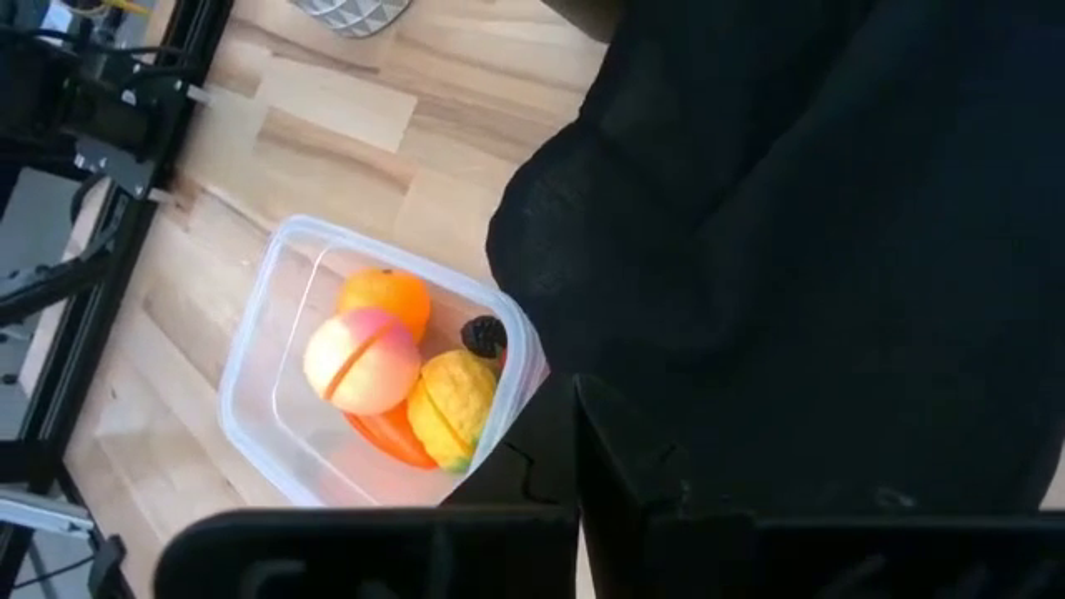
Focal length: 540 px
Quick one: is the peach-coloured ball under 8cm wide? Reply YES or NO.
YES.
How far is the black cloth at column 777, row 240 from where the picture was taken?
The black cloth at column 777, row 240 sits about 19.7cm away.
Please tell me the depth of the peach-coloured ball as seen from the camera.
About 24.3cm from the camera.
